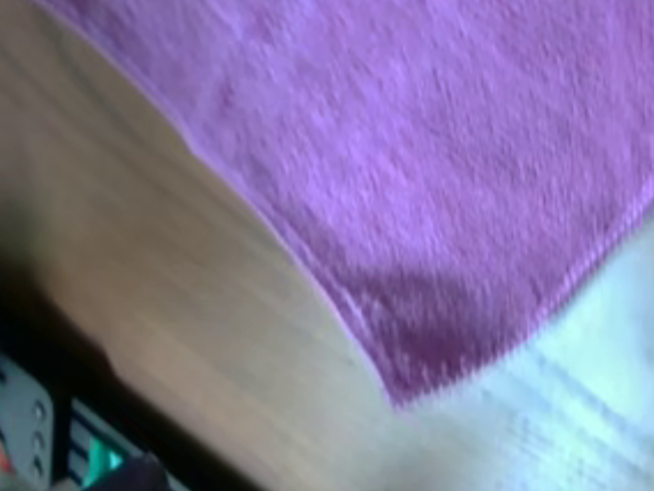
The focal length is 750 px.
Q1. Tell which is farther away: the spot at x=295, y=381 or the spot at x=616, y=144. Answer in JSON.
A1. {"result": "spot at x=295, y=381"}

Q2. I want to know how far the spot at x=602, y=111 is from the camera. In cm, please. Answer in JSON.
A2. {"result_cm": 21}

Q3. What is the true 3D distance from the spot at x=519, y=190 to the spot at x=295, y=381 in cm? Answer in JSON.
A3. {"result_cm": 13}

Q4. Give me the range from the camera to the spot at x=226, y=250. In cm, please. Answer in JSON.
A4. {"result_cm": 32}

